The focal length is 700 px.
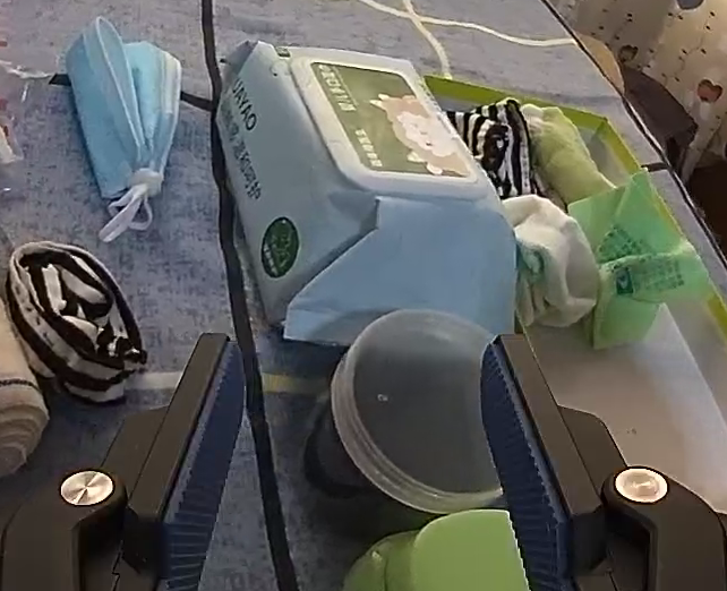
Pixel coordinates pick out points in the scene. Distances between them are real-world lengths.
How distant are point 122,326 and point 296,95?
118mm

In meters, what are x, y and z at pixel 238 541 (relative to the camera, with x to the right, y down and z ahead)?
(-0.041, 0.084, 0.222)

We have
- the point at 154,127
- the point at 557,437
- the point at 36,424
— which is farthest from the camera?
the point at 154,127

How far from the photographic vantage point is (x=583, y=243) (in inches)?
12.93

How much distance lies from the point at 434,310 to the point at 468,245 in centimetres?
2.8

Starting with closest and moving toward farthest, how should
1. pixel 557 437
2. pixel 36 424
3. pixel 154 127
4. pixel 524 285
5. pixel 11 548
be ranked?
pixel 11 548
pixel 557 437
pixel 36 424
pixel 154 127
pixel 524 285

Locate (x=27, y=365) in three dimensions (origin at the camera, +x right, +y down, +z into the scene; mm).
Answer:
(-104, 25, 199)

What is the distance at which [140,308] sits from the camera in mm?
259

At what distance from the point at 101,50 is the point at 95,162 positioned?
0.052 meters

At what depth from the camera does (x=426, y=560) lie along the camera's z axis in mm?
181

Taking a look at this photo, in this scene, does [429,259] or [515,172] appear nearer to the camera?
[429,259]

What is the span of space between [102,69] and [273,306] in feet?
0.430

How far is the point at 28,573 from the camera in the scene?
67mm

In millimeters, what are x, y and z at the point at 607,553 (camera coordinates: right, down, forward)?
(29, 33, 78)

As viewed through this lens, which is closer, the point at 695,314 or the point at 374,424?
the point at 374,424

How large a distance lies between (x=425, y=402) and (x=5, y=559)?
0.523 feet

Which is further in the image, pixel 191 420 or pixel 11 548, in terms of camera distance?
pixel 191 420

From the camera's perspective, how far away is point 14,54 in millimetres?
299

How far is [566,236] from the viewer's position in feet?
1.038

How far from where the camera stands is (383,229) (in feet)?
0.797

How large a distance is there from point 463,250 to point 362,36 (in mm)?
240

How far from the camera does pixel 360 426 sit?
20.1 centimetres

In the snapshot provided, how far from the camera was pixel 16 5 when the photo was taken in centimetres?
33.4
